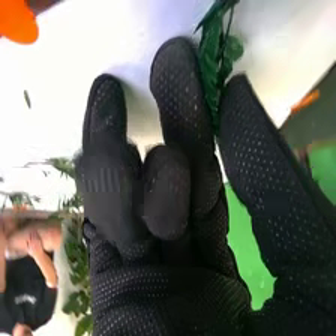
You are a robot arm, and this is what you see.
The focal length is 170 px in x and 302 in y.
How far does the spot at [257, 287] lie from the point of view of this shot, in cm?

118.6cm

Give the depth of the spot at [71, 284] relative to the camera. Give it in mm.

2632mm

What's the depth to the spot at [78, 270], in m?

2.634m

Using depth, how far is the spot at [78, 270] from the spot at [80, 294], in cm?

20.7cm

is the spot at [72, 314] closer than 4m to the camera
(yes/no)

yes

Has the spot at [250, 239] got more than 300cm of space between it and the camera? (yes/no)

no

